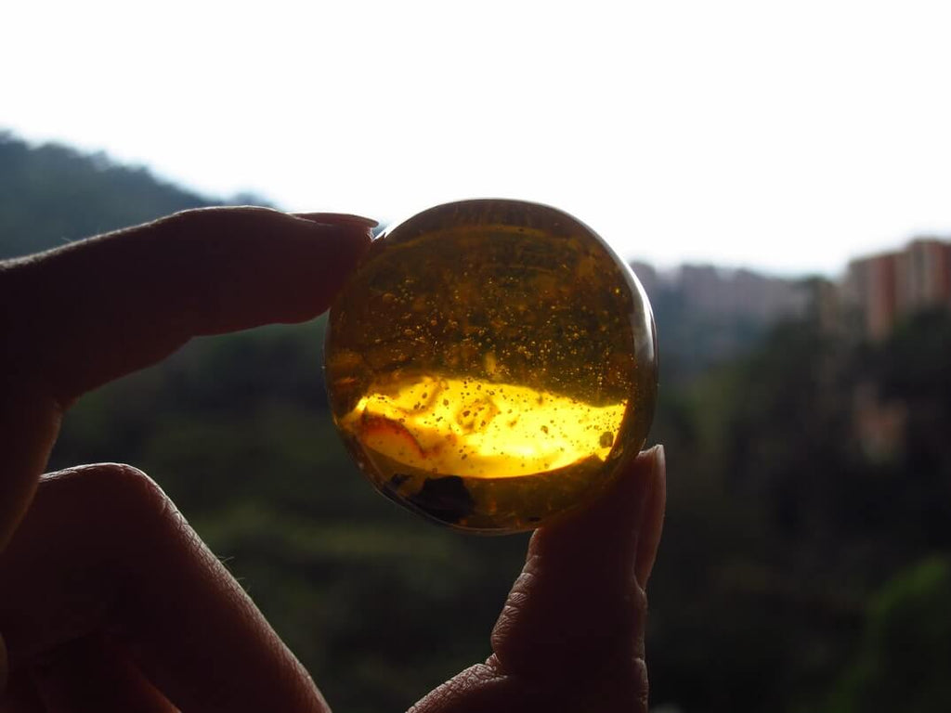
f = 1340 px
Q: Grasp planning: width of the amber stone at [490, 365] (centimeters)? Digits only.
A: 4.6
